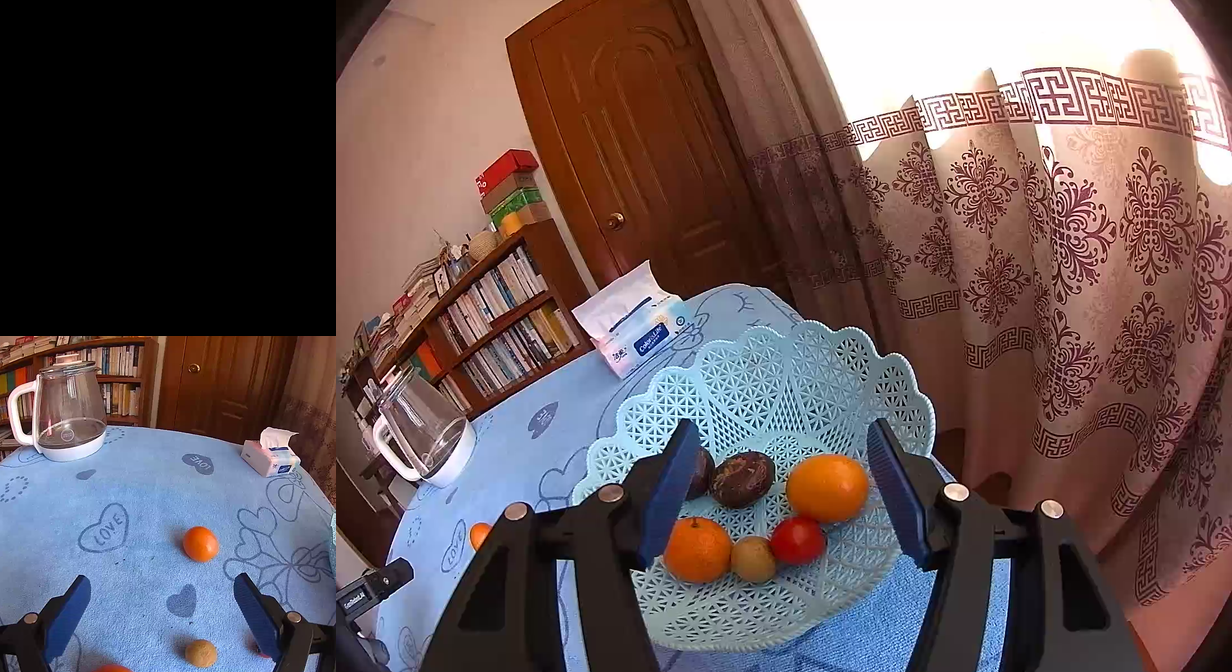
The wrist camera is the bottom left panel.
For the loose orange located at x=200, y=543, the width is 42 millimetres.
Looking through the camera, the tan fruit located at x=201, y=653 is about 135 millimetres away.
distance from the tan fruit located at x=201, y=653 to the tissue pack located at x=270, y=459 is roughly 372 millimetres
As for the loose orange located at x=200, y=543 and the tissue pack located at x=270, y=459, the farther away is the tissue pack.
